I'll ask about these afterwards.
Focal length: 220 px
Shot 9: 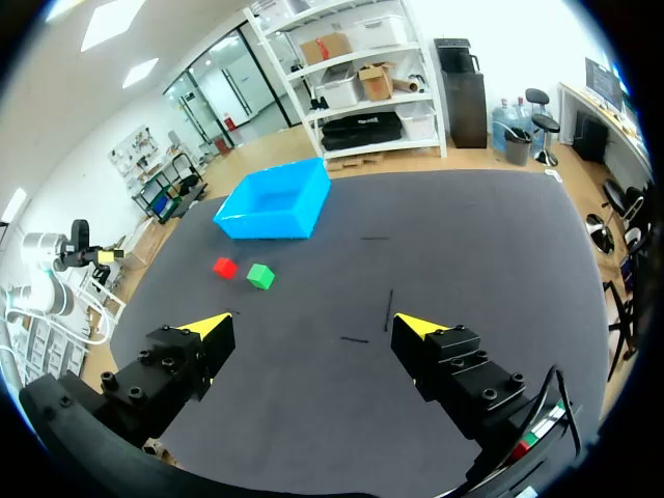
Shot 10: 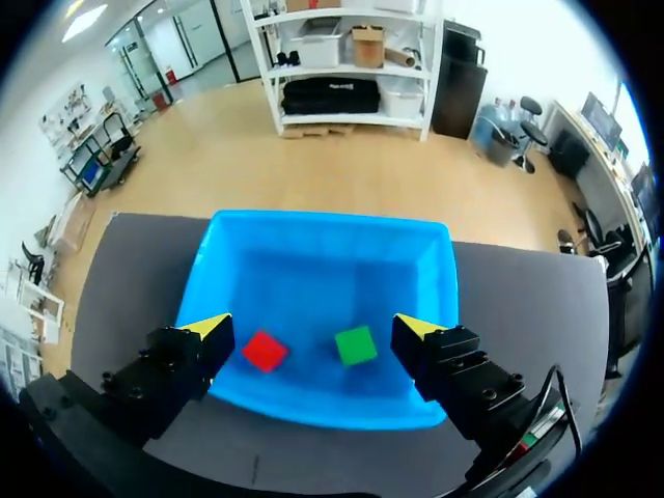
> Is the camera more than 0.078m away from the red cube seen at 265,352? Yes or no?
yes
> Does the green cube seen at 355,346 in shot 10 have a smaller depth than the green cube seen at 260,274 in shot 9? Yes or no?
yes
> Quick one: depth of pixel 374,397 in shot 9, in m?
about 0.196m
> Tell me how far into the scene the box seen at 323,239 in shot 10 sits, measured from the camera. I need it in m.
about 0.213m
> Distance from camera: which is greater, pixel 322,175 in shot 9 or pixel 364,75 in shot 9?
pixel 364,75 in shot 9
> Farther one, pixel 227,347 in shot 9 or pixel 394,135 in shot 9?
pixel 394,135 in shot 9
